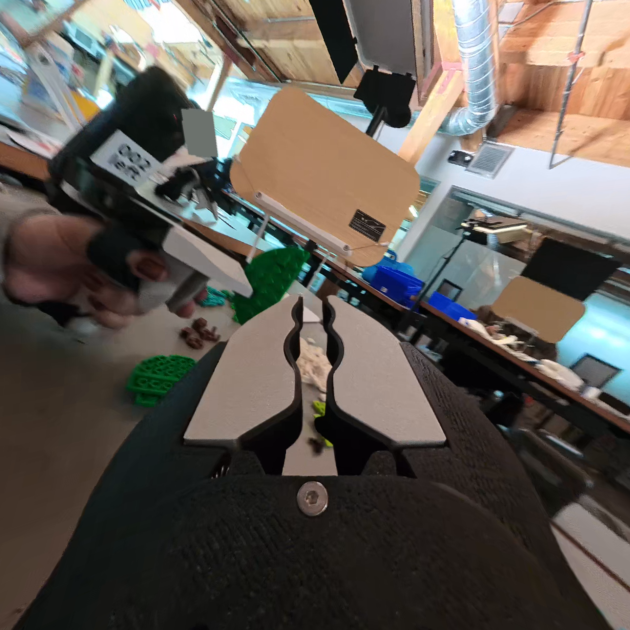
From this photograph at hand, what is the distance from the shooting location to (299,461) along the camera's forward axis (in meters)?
0.215

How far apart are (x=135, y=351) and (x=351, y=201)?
17.98 inches

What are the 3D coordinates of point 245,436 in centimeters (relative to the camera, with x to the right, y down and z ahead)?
(-1.7, 3.0, 6.5)

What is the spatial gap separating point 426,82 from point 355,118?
70.11 inches

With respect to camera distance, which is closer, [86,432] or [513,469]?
[513,469]

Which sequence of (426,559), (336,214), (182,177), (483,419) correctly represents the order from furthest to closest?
(182,177) → (336,214) → (483,419) → (426,559)

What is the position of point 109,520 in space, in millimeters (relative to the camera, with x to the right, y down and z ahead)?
(-39, 39, 50)

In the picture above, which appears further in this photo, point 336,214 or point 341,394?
point 336,214

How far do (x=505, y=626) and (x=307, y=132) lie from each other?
0.622 meters

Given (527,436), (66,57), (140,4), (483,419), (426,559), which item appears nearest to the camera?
(426,559)

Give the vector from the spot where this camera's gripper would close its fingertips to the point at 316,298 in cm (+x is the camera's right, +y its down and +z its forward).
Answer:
(0.4, -4.2, 64.6)

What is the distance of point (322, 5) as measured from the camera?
57.8 cm

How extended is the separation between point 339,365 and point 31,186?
58.9 cm

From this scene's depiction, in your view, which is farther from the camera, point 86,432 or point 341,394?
point 86,432

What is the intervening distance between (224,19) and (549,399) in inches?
280.66

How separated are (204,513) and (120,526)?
0.056ft

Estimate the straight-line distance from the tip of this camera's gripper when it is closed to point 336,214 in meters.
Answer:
0.428

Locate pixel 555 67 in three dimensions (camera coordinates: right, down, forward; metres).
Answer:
(2.392, -2.464, 2.634)

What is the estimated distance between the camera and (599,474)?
10.629 feet

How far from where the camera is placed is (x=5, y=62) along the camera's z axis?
1029 mm

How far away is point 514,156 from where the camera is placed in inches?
130.35

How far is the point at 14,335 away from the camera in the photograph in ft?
0.590

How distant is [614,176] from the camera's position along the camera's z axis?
2775 mm

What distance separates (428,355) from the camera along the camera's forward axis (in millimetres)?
3777

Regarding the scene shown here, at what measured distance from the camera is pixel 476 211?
378.2 centimetres

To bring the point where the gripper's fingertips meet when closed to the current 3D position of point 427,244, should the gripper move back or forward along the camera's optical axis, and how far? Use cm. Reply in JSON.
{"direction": "forward", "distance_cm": 378.8}

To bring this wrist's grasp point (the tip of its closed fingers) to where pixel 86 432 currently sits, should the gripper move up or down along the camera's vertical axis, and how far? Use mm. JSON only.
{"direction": "down", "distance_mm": 75}
